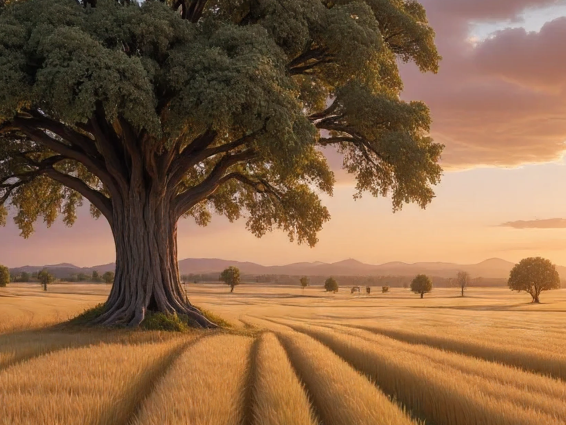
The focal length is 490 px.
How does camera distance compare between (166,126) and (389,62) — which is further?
(389,62)

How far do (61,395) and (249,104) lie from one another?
1134 centimetres

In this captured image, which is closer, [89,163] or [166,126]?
[166,126]

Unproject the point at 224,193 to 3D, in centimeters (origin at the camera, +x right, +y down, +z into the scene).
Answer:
(-334, -117, 2819)

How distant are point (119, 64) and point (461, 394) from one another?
13100 mm

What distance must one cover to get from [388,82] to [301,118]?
942 cm

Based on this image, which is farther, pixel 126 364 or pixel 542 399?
pixel 126 364

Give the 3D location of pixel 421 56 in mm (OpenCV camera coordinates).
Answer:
(6610, -7421, 22811)

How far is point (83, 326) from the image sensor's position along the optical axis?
799 inches

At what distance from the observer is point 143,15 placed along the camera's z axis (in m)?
16.4

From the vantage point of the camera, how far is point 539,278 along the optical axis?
255ft

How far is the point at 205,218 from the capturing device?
3083 centimetres

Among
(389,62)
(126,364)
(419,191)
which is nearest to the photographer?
(126,364)

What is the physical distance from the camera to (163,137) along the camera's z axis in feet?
64.0

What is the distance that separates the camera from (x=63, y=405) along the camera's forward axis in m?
5.68

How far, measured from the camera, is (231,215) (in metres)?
28.6

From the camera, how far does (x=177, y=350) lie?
1386 centimetres

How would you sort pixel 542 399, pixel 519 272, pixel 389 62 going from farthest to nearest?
pixel 519 272
pixel 389 62
pixel 542 399

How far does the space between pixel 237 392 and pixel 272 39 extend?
43.6ft

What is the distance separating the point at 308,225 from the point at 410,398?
1672 cm

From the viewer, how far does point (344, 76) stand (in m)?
21.1

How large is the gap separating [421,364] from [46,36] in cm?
1427

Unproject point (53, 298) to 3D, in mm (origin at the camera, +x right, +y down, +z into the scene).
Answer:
(-23398, 8675, 50304)
